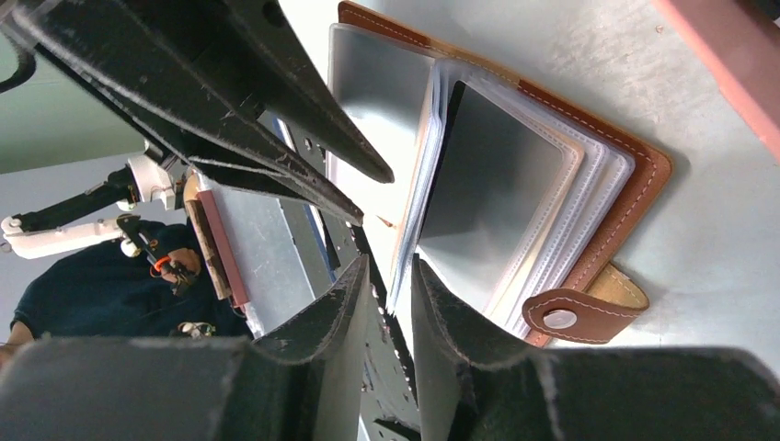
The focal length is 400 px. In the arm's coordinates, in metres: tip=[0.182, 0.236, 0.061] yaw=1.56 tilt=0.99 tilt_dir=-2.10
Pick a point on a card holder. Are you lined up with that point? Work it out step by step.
Card holder: at (591, 302)
Spot straight below the gripper: (454, 238)
Error right in the picture ≈ 0.062 m
Error up in the picture ≈ 0.009 m, ignoring height (the point only appears below the landing spot because of the viewpoint)
Picture right, in the arm's axes = (cos(yaw), sin(yaw)) = (cos(1.56), sin(1.56)) = (0.011, 1.000)
Picture up, in the arm's axes = (-sin(yaw), cos(yaw)) = (-1.000, 0.011)
Move = error right * picture right + error up * picture up = 0.062 * (0.011, 1.000) + 0.009 * (-1.000, 0.011) = (-0.008, 0.062) m
Goal = tip + move = (0.182, 0.236) + (-0.008, 0.062) = (0.174, 0.298) m
Length of the move = sqrt((-0.008)^2 + 0.062^2) = 0.063 m
Lined up (within 0.02 m)? 0.063 >= 0.02, so no
